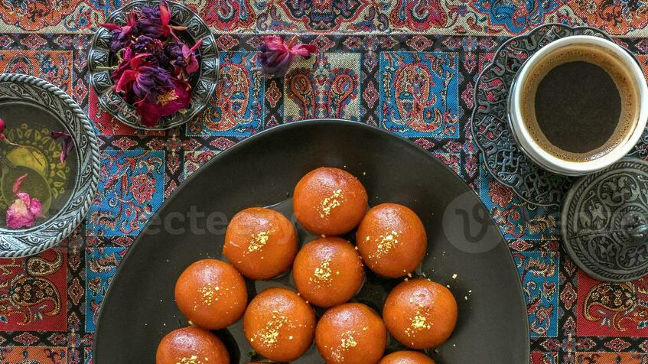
The orange gulab jamun ball @ (x=330, y=201) lies at roughly 15.4 inches from the camera.
The estimated depth of the ornate metal saucer @ (x=499, y=128) from the camera is 16.8 inches.
The z-distance from the camera to the patterned placemat is 17.3 inches.
The distance from the camera to point (x=329, y=315) comes out to 15.6 inches.
Seen from the camera, the white coffee cup lies at a depth of 15.6 inches.
The depth of point (x=48, y=172) is 16.7 inches.
Seen from the camera, point (x=561, y=54) lies at a depth of 15.8 inches.
From the lens, point (x=600, y=214) is about 16.8 inches away.
